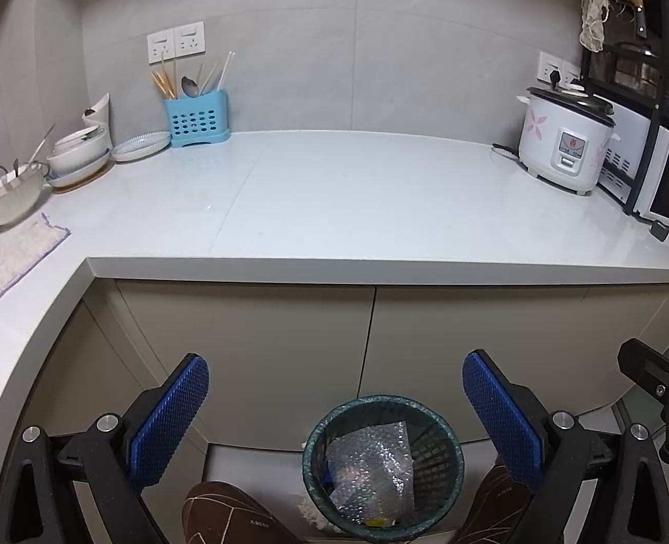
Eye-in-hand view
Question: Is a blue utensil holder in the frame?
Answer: Yes

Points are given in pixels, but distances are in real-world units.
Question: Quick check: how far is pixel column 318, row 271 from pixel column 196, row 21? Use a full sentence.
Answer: Measured point to point, pixel column 318, row 271 and pixel column 196, row 21 are 29.0 inches apart.

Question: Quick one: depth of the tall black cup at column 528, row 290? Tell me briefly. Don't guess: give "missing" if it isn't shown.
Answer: missing

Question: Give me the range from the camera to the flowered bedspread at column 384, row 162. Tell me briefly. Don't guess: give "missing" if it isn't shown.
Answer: missing

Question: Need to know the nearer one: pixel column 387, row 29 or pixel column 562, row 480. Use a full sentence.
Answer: Weighing pixel column 387, row 29 against pixel column 562, row 480 for camera distance, the nearer is pixel column 562, row 480.

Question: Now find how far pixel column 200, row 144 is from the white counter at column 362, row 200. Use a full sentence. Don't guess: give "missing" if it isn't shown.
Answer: The white counter at column 362, row 200 and pixel column 200, row 144 are 19.8 inches apart.

